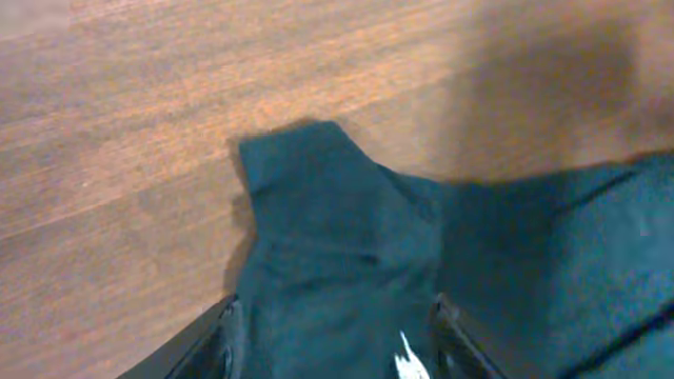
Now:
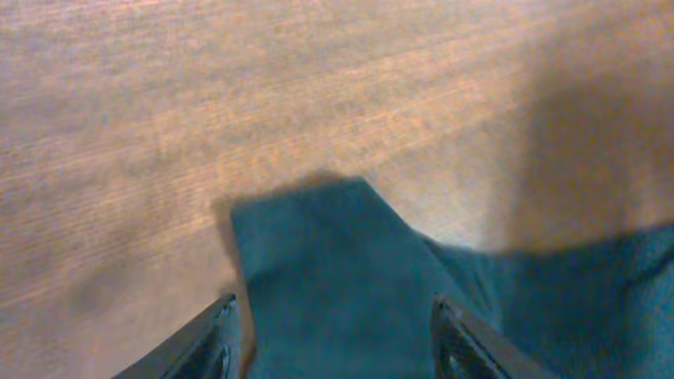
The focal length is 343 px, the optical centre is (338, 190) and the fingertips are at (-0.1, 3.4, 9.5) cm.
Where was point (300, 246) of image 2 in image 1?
[290, 170]
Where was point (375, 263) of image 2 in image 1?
[346, 185]
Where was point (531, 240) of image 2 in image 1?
[477, 172]
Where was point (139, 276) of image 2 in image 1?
[177, 190]
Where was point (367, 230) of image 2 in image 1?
[338, 161]
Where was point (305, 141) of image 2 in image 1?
[293, 96]
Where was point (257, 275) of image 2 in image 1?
[259, 189]
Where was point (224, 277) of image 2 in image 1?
[236, 191]
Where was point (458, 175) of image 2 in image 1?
[418, 121]
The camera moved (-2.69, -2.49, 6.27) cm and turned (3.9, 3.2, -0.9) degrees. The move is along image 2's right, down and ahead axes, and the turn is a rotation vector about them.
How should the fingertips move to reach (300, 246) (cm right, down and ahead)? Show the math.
Same point in image 1: (290, 170)
Lens distortion: small
Without the rotation = (290, 170) rotated by (-3.9, -3.2, 0.9) degrees = (271, 192)
Shift in y = 192 - 246 = -54 px
Pixels from centre = 192 - 190 = 2 px
Depth = (focal length × move down - pixels from centre × move ahead) / shift = (343 × (-2.49) - 2 × 6.27) / (-54) = (-854.07 - 12.54) / (-54) = -866.61 / (-54) = 16.0 cm
Right of the camera = (x - centre x) × depth / focal length = (300 - 338) × 16.0 / 343 = -1.8 cm
Down from the camera = (y - centre y) × depth / focal length = (246 - 190) × 16.0 / 343 = 2.6 cm
From the fingertips = (right, down, depth) - fingertips = (-1.8, 2.6, 16.0) - (-0.1, 3.4, 9.5) = (-1.7, -0.8, 6.5) cm
Between the fingers? no
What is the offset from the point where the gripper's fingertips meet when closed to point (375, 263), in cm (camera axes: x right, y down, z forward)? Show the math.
Same point in image 1: (346, 185)
Lens distortion: small
Without the rotation = (346, 185) rotated by (-3.9, -3.2, 0.9) degrees = (327, 208)
Shift in y = 208 - 263 = -55 px
Pixels from centre = 208 - 190 = 18 px
Depth = (focal length × move down - pixels from centre × move ahead) / shift = (343 × (-2.49) - 18 × 6.27) / (-55) = (-854.07 - 112.86) / (-55) = -966.93 / (-55) = 17.6 cm
Right of the camera = (x - centre x) × depth / focal length = (375 - 338) × 17.6 / 343 = 1.9 cm
Down from the camera = (y - centre y) × depth / focal length = (263 - 190) × 17.6 / 343 = 3.7 cm
From the fingertips = (right, down, depth) - fingertips = (1.9, 3.7, 17.6) - (-0.1, 3.4, 9.5) = (2.0, 0.3, 8.1) cm
Between the fingers? no
